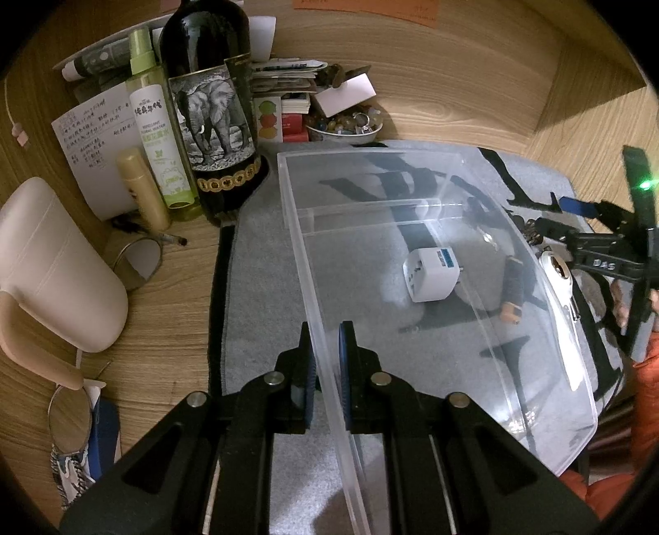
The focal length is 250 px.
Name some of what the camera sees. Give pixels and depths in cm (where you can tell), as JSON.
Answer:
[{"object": "desk", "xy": [173, 288], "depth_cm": 19.8}, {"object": "gray mat", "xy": [255, 255], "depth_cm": 20.7}, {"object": "clear box", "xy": [412, 173]}, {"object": "white plug", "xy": [431, 272], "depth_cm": 16.2}]

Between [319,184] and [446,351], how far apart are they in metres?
0.16

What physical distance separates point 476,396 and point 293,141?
0.30 metres

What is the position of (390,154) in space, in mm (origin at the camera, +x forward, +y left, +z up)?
(180, -47, 87)

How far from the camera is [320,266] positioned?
0.674 ft

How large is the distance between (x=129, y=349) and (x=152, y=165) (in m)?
0.17

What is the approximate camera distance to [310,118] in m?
0.27

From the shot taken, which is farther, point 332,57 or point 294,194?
point 332,57

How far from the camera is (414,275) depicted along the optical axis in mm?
179

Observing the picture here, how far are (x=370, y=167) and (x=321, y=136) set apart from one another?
0.398 feet

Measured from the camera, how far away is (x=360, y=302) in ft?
0.62

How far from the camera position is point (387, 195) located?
21.9 cm

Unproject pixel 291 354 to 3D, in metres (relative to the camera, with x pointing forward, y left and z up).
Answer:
(0.094, 0.015, -0.035)

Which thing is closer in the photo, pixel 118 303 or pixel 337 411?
pixel 337 411

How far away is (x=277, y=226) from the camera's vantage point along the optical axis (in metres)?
0.22

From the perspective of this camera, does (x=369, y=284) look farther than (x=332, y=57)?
No

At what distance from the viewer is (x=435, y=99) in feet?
1.08

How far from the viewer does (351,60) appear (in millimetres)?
267
